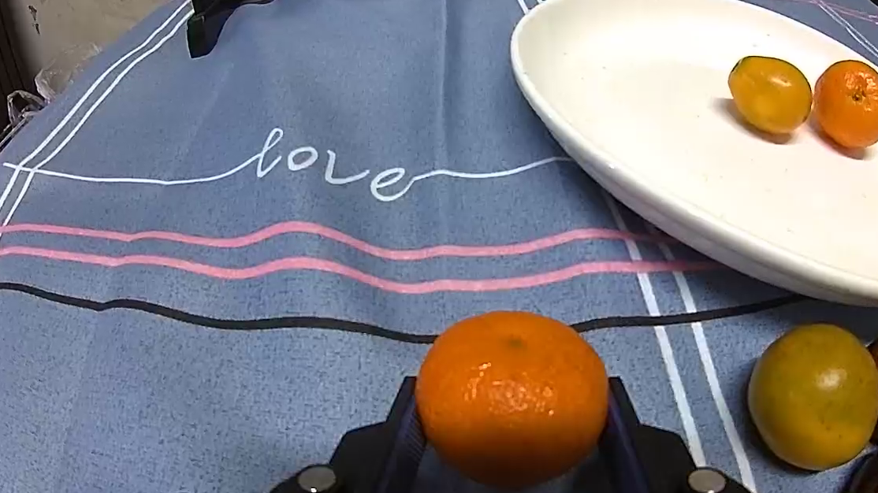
Operator: Who is nearer to the camera, the blue tablecloth located at (195, 365) or the tangerine located at (511, 398)?
Robot: tangerine
Operator: The greenish-orange citrus located at (815, 396) and the white plate located at (667, 207): which one is nearer to the camera?
Robot: greenish-orange citrus
Operator: Please work out how wide the tangerine located at (511, 398) is. Answer in inches. Just the number.
Robot: 1.7
